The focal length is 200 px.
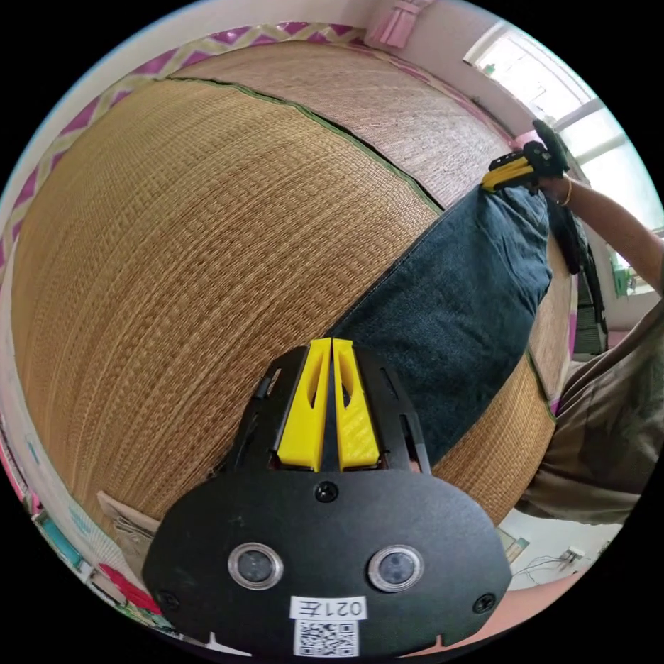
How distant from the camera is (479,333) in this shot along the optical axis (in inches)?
10.69

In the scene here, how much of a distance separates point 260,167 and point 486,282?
421 mm

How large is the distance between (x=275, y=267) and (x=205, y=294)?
0.094 meters

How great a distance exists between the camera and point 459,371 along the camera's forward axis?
25.6 centimetres

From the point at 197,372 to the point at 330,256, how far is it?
0.723ft

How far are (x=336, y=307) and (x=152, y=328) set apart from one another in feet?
0.799

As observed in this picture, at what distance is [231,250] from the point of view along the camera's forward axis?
225mm

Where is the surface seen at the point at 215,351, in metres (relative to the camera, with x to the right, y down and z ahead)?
(-0.138, 0.022, 0.214)

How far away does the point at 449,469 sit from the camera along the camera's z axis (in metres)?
0.264

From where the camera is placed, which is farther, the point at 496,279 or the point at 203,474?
the point at 496,279

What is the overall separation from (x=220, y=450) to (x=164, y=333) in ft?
0.540

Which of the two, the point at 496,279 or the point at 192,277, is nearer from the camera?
the point at 192,277

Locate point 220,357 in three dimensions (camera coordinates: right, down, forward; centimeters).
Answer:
(-13.1, 3.0, 21.4)

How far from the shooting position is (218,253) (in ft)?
0.726

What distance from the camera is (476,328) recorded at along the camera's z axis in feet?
0.891

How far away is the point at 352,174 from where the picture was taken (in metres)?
0.268

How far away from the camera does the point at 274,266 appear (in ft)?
0.767

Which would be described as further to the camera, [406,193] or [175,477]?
[406,193]

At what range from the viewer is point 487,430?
0.287 metres

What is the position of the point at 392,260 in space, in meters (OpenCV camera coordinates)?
(0.084, -0.100, 0.263)

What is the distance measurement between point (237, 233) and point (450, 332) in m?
0.323
